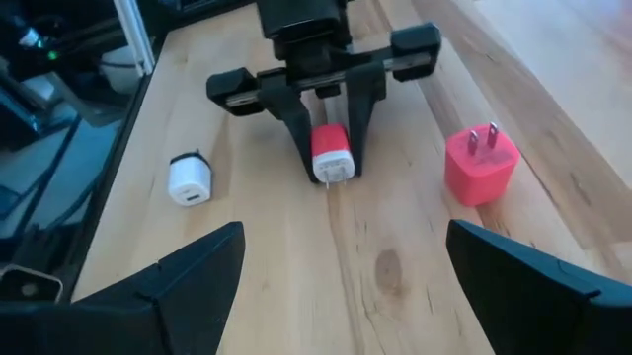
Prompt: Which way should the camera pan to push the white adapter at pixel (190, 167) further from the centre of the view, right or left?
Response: right

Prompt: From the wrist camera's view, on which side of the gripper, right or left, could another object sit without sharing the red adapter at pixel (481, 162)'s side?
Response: left

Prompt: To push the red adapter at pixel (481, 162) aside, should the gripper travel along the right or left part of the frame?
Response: right

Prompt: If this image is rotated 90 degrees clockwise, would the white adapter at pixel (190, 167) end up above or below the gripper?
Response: above

